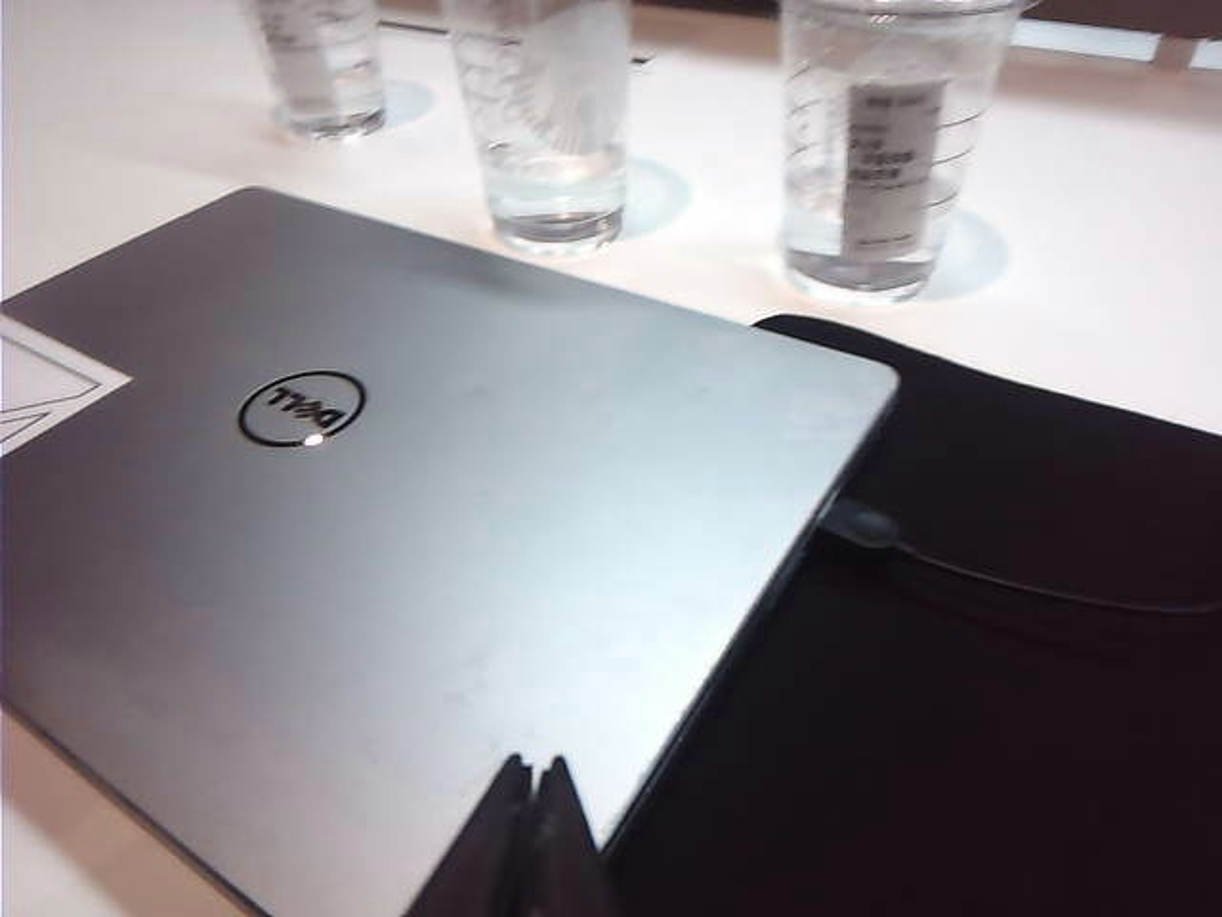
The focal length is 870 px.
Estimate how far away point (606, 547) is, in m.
0.232
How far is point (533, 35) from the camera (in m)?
0.336
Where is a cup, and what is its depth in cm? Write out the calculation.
Position in the image: (541, 65)
Opposite edges: (470, 127), (623, 127)
Apparent size = 623 - 470 = 153 px
Physical size ≈ 6.6 cm
Depth = focal length * physical size / apparent size = 870 * 6.6 / 153 = 37.5 cm
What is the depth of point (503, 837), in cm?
8.3
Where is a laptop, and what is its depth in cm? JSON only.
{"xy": [422, 507], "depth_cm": 24.6}
